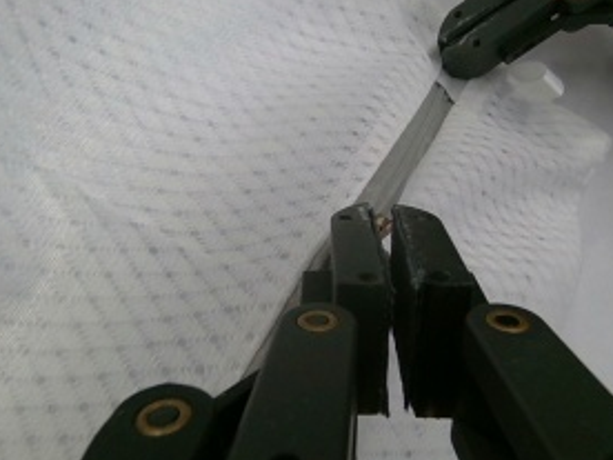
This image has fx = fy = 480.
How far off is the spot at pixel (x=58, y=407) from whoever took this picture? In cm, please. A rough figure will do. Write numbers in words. Eleven centimetres
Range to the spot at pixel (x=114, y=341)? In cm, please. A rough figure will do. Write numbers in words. Twelve centimetres
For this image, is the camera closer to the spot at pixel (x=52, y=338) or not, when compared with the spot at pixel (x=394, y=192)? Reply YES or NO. YES
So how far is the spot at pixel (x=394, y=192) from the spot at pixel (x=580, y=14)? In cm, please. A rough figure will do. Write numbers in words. Nine centimetres
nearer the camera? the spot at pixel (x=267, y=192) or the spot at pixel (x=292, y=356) The spot at pixel (x=292, y=356)
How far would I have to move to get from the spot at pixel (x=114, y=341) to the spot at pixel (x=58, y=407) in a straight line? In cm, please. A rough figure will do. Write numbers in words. Two centimetres
